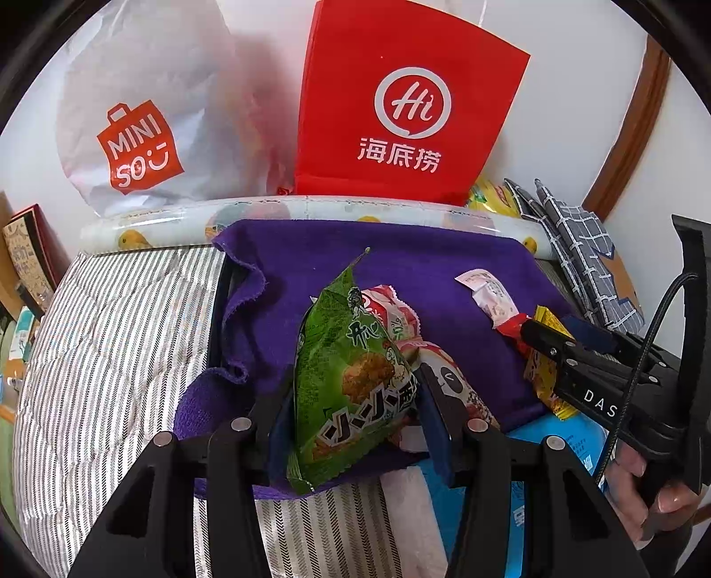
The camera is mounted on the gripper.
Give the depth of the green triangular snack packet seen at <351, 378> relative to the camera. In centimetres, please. The distance between the camera and the green triangular snack packet seen at <351, 378> comes out to 9.0 cm.
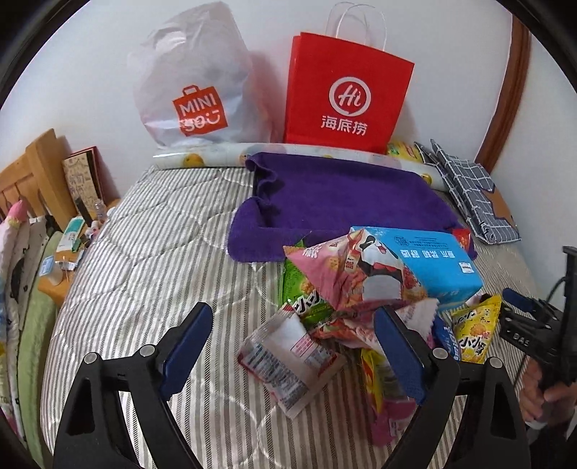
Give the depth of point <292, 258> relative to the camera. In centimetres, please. The distance between the camera and point <292, 258> comes out to 15.9 cm.
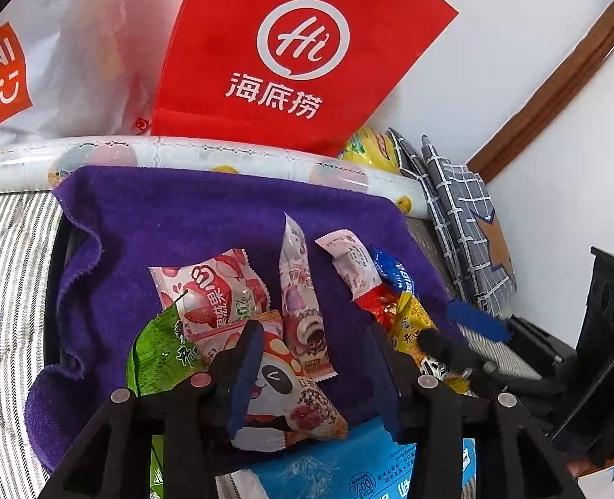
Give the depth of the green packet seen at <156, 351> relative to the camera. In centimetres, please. The distance between the camera and the green packet seen at <156, 351> comes out to 10.9 cm.
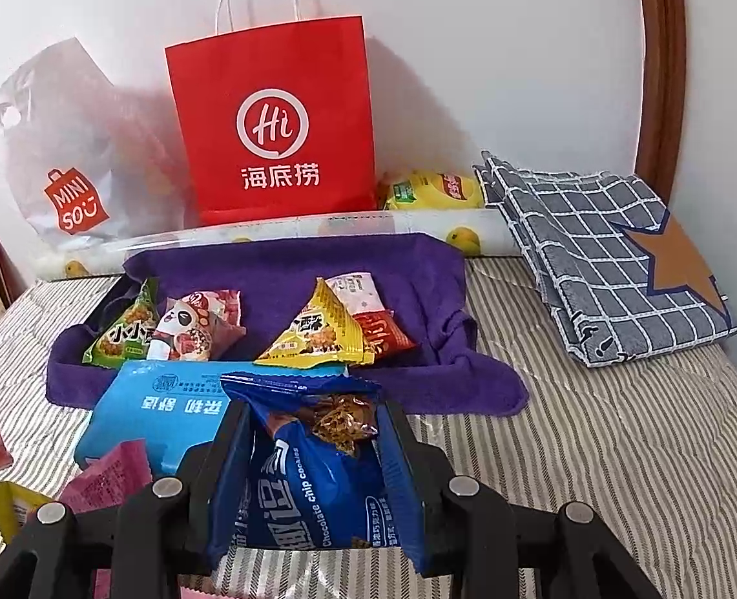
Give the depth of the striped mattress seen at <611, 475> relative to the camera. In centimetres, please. The distance between the camera and the striped mattress seen at <611, 475> comes out to 21.2 cm.
